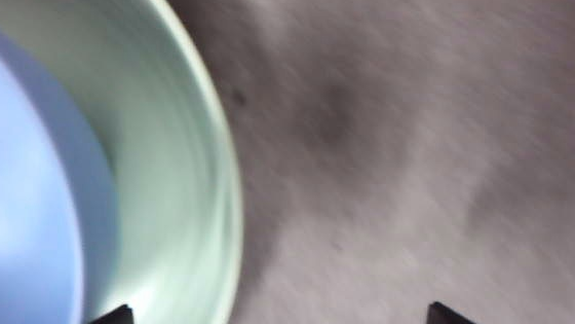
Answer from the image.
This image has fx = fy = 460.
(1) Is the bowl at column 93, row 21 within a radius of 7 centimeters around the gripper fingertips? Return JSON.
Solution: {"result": false}
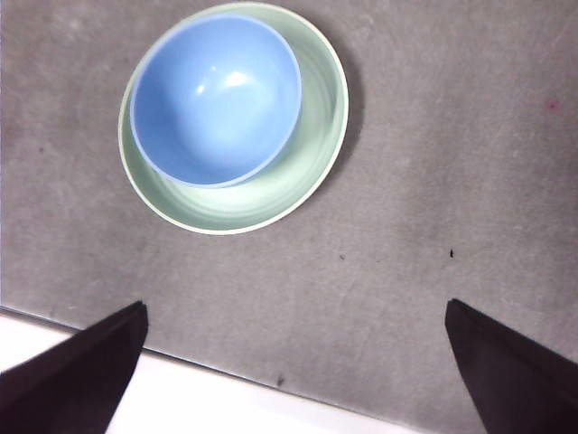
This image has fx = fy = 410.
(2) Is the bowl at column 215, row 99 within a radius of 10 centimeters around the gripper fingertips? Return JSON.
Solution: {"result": false}
